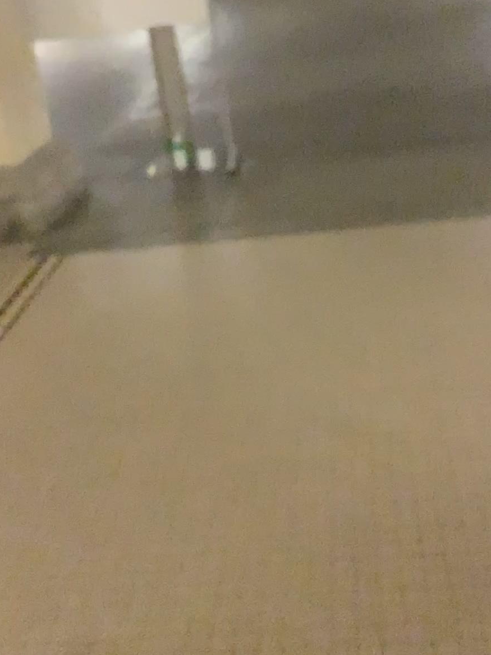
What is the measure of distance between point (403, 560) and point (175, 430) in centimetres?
75

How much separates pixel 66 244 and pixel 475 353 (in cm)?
195

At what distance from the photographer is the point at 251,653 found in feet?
5.37

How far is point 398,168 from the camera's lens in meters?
4.13

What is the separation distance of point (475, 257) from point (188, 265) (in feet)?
3.35

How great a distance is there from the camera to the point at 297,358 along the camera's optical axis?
257cm

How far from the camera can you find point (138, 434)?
233 centimetres

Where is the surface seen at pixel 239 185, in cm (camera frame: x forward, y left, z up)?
(420, 3, 66)

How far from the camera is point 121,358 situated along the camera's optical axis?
8.93ft

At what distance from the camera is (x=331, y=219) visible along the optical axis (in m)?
3.58

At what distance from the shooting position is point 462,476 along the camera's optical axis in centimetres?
199

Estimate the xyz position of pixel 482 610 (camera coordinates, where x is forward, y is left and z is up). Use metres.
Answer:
(1.64, -0.42, -0.50)

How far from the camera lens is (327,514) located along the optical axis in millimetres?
1948

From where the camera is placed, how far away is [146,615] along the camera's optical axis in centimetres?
176

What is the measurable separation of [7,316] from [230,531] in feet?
4.89

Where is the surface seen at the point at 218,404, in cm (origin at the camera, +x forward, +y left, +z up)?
(241, 7, -20)
